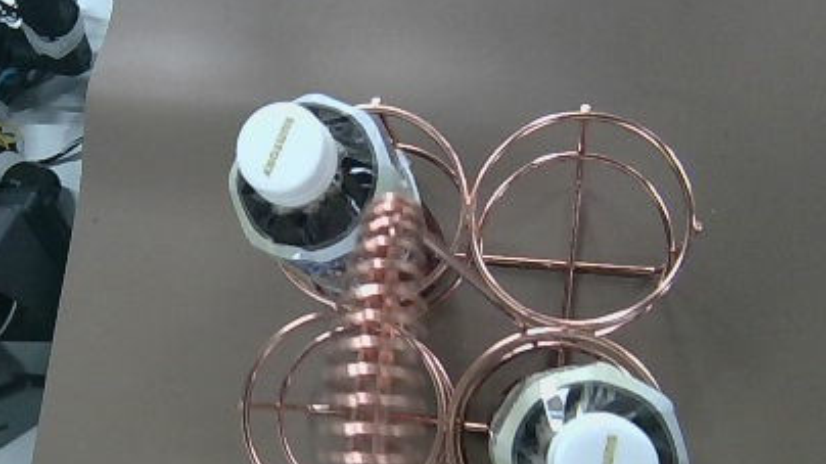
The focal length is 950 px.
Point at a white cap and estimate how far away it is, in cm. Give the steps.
Pixel: (289, 154)
Edges: (249, 118), (323, 191)
Size in the image = √((323 − 249)² + (191 − 118)²) = 104 px
True size ≈ 3.3 cm
Distance = focal length × true size / size in the image = 950 × 3.3 / 104 = 30.1 cm
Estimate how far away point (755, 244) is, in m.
0.47
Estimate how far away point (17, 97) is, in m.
0.68
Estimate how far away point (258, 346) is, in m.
0.52
